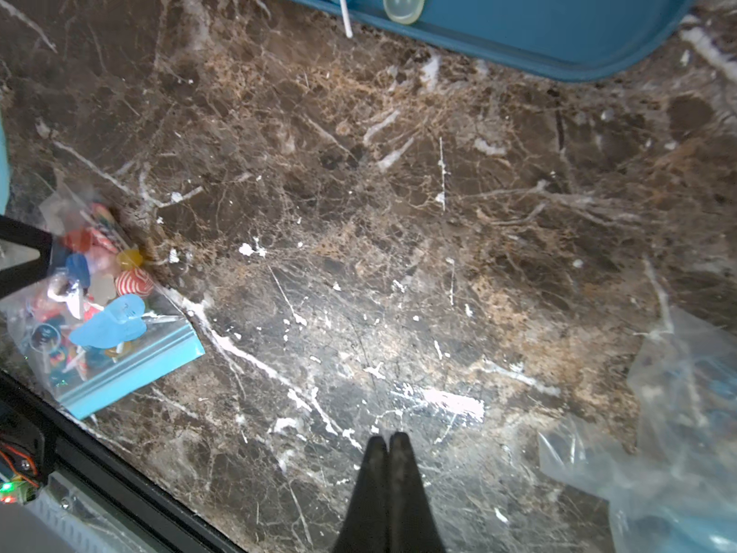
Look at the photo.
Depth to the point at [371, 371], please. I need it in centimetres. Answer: 19.1
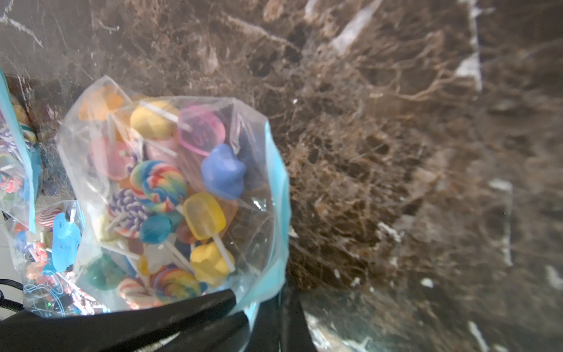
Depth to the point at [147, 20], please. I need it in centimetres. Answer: 10.7
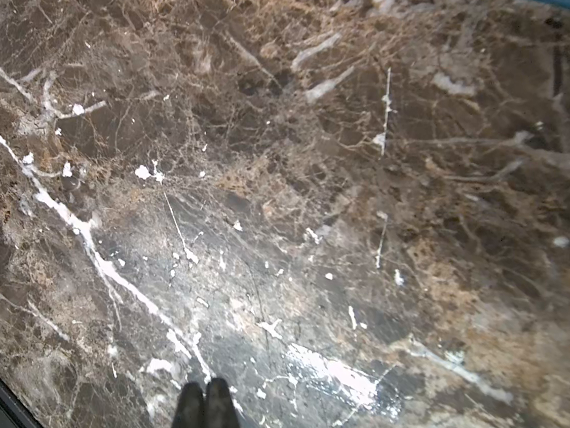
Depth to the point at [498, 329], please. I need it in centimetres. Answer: 16.7
